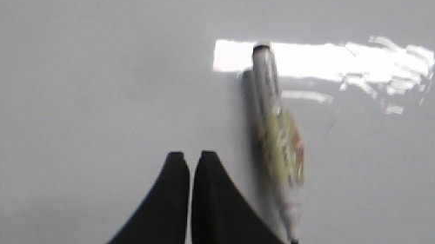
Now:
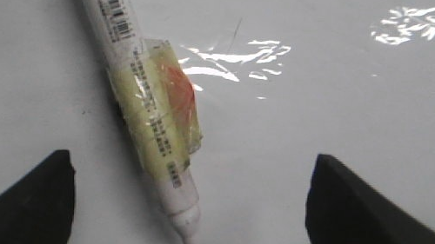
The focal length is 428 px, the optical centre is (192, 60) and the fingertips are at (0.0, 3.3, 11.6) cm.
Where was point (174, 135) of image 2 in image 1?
[293, 159]
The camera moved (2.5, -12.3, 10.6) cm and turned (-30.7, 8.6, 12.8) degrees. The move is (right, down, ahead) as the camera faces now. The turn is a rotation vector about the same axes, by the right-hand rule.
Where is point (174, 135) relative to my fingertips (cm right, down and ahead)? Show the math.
In image 1: (293, 159)
Lens distortion: small
Without the rotation = (293, 159) rotated by (30.7, -8.6, -12.8) degrees = (221, -93)
Disparity in y = -93 - 135 = -228 px
Pixels from centre = -93 - 60 = -153 px
Depth = (focal length * move down - pixels from centre * move ahead) / disparity = (428 * (-12.3) - (-153) * 10.6) / (-228) = (-5264.4 - (-1621.8)) / (-228) = -3642.6 / (-228) = 16.0 cm
Right of the camera = (x - centre x) * depth / focal length = (174 - 192) * 16.0 / 428 = -0.7 cm
Down from the camera = (y - centre y) * depth / focal length = (135 - 60) * 16.0 / 428 = 2.8 cm
Offset = (right, down, depth) - fingertips = (-0.7, 2.8, 16.0) - (0.0, 3.3, 11.6) = (-0.7, -0.5, 4.4) cm
Between the fingers? no
